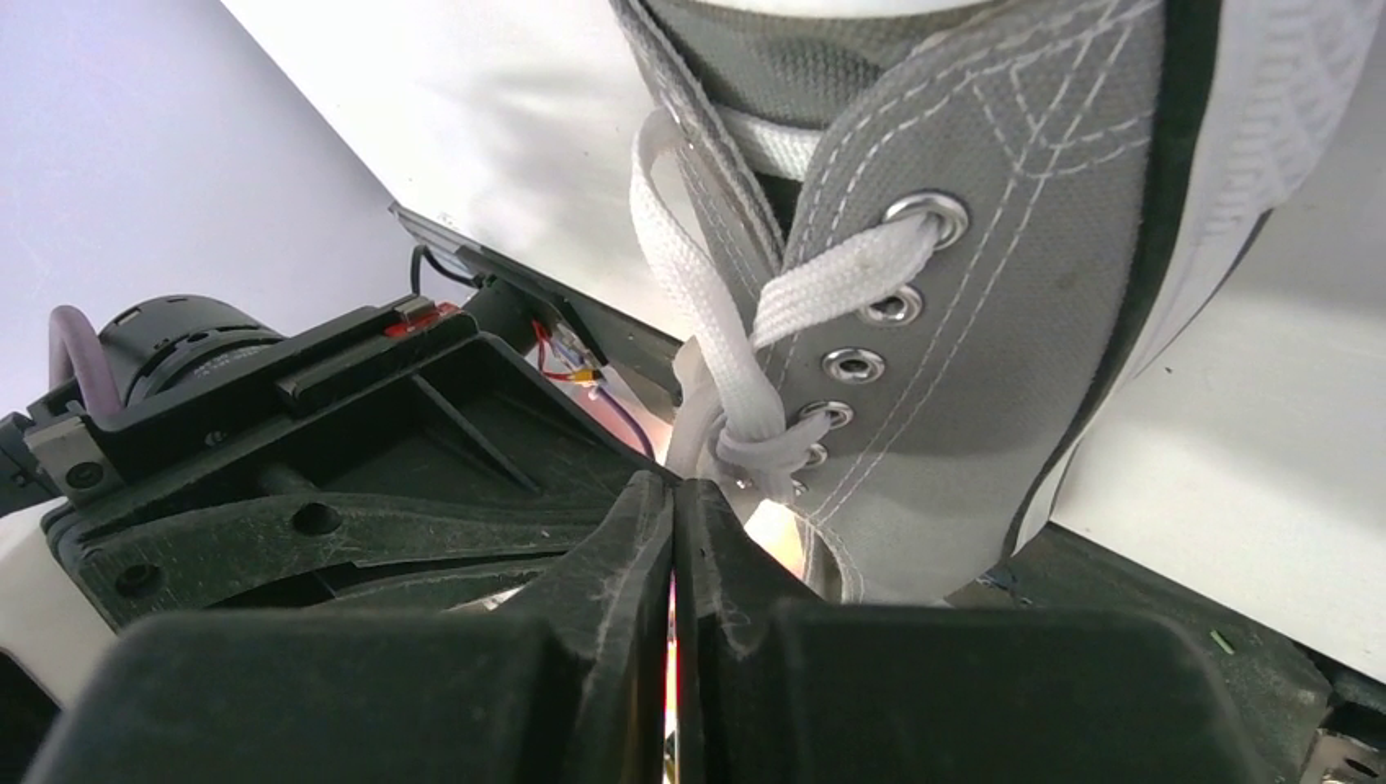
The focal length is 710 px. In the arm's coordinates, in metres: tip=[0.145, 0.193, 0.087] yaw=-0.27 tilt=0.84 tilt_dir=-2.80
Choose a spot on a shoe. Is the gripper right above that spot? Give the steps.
Shoe: at (989, 175)
Going straight down, the gripper lands at: (894, 241)
Offset right in the picture ≈ 0.011 m
Offset up in the picture ≈ 0.084 m
Picture right, in the arm's axes = (cos(yaw), sin(yaw)) = (cos(-0.27), sin(-0.27)) = (0.964, -0.267)
Picture up, in the arm's axes = (-sin(yaw), cos(yaw)) = (0.267, 0.964)
Move = offset right × picture right + offset up × picture up = 0.011 × (0.964, -0.267) + 0.084 × (0.267, 0.964) = (0.033, 0.078) m
Goal = tip + move = (0.145, 0.193) + (0.033, 0.078) = (0.178, 0.271) m
Length of the move = √(0.033² + 0.078²) = 0.085 m
Lined up (within 0.02 m)? 0.085 ≥ 0.02, so no
